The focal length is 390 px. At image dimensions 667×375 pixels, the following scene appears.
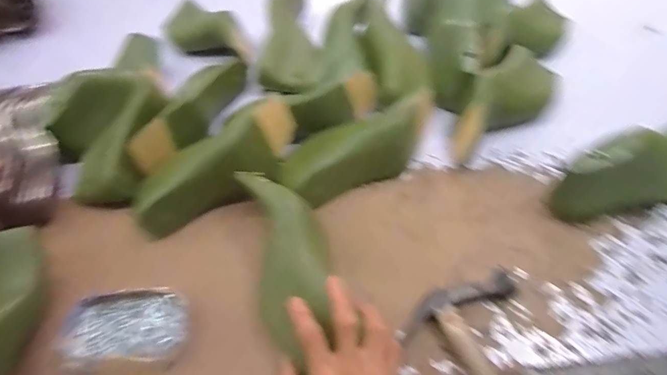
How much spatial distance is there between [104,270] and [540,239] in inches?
21.22

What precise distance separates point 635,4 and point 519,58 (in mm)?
470

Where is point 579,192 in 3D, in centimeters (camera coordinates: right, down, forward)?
(26.8, 0.5, 43.2)

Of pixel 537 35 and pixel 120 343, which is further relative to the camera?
pixel 537 35

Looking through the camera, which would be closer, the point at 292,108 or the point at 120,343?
the point at 120,343

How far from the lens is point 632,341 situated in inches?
14.86

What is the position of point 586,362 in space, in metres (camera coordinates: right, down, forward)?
(0.237, 0.164, 0.370)

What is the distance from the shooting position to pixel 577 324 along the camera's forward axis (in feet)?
1.280

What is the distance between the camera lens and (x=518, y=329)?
391mm

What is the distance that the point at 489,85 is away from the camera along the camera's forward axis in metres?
0.500

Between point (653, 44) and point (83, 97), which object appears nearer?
point (83, 97)

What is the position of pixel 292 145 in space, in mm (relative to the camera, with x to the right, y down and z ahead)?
(-55, -56, 520)

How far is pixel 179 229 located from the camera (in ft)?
1.587

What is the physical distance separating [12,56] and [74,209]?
736 millimetres

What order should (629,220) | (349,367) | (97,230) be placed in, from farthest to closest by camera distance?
1. (97,230)
2. (629,220)
3. (349,367)

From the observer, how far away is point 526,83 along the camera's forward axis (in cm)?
51.1

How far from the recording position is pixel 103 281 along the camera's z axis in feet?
1.625

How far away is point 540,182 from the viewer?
0.496 m

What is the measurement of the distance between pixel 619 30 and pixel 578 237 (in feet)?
1.996

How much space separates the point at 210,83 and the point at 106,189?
200 millimetres

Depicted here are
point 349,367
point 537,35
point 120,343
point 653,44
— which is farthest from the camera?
point 653,44

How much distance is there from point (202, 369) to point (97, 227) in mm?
248

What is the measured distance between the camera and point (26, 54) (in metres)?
0.972
